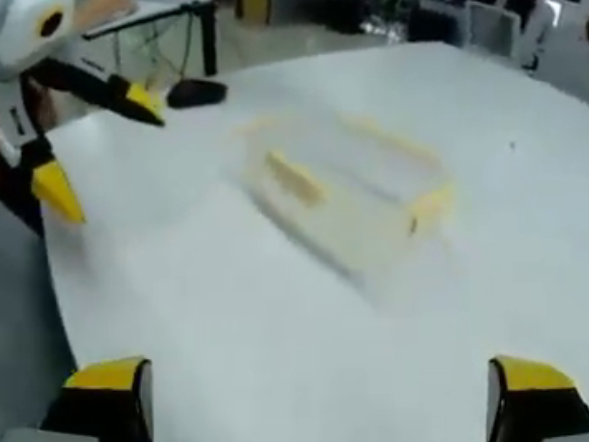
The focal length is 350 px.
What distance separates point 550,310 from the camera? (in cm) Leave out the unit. 23.8
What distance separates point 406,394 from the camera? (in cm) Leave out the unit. 20.0
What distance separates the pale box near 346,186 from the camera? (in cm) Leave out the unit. 36.7
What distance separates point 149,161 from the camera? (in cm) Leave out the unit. 40.0
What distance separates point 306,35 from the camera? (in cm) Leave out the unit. 400.9
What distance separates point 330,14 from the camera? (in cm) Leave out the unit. 454.0
